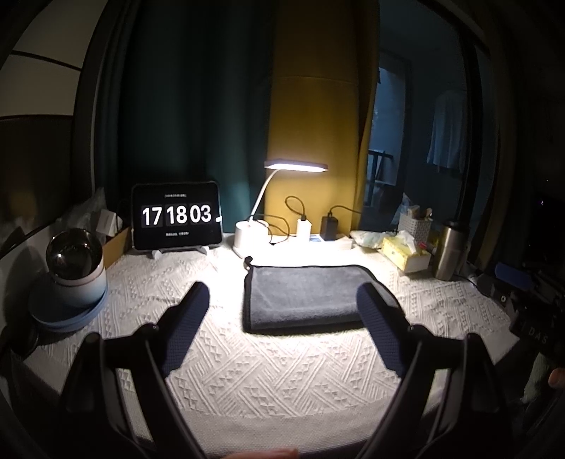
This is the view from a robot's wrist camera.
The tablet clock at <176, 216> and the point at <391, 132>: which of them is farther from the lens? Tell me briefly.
That's the point at <391, 132>.
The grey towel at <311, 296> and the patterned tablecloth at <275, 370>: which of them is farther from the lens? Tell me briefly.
That's the grey towel.
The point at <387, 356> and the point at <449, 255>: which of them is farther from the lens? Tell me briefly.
That's the point at <449, 255>.
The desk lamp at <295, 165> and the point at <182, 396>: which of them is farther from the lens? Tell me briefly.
That's the desk lamp at <295, 165>.
